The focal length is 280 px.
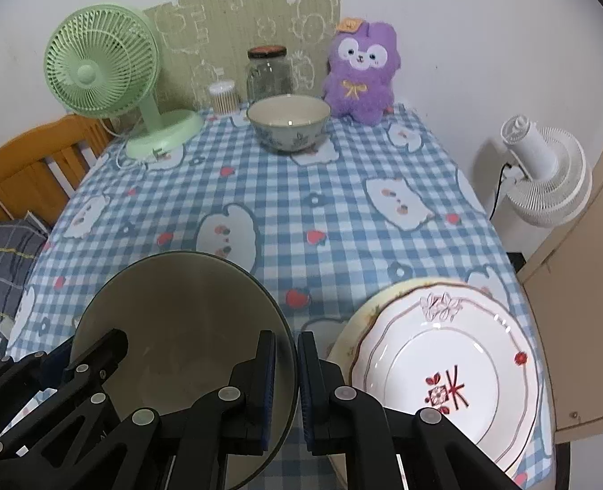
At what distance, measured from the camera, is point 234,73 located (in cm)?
49.6

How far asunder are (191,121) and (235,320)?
0.483 metres

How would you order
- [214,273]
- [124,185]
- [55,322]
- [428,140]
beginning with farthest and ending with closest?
[428,140] > [124,185] > [55,322] > [214,273]

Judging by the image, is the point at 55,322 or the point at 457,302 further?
the point at 55,322

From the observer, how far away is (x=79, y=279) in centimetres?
27.7

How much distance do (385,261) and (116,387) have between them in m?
0.267

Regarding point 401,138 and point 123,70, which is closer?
point 123,70

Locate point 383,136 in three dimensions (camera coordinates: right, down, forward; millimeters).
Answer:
(147, -195, 452)

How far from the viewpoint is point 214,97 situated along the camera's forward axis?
1.541 feet

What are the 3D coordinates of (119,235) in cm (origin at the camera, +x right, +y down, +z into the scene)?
(-25.1, -1.8, 32.2)

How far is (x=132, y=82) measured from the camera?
303 millimetres

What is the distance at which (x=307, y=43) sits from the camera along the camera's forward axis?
1.497ft

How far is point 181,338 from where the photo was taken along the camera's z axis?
0.151 meters

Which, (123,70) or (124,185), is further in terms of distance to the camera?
(124,185)

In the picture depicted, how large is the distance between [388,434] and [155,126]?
1.915 feet

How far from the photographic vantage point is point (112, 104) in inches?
12.65

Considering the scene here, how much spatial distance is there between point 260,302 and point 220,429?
7.0cm

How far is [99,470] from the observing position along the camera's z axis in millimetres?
35

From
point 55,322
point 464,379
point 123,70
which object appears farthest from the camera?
point 123,70

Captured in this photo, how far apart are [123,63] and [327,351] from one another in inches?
17.61

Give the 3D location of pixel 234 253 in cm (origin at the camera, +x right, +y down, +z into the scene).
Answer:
(-7.4, 0.9, 29.9)

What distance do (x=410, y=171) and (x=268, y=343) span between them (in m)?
0.378

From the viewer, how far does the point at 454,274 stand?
0.279 metres
